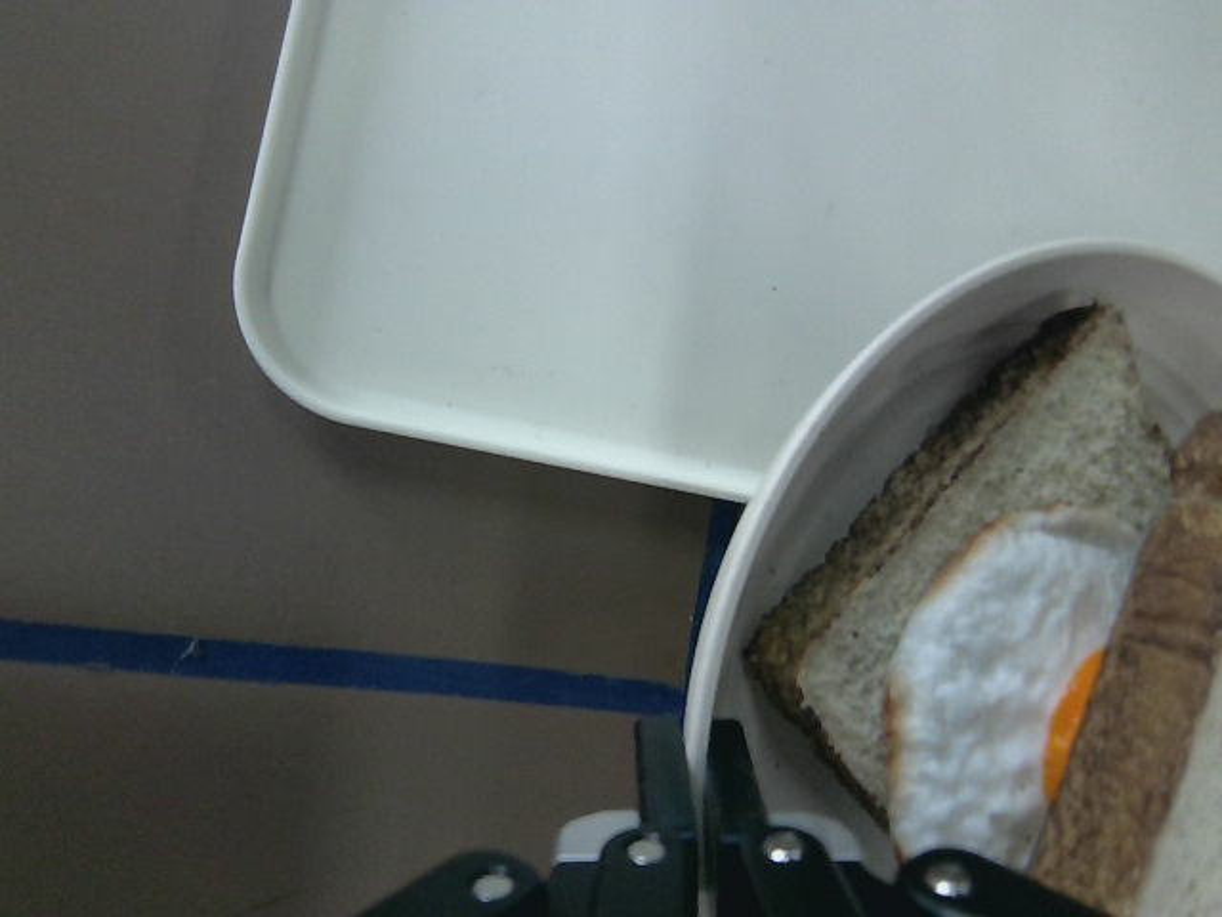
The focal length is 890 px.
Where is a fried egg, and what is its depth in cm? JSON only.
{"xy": [1011, 705], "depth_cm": 15.1}
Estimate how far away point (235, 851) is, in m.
0.229
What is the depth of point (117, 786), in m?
0.221
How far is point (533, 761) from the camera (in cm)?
24.9
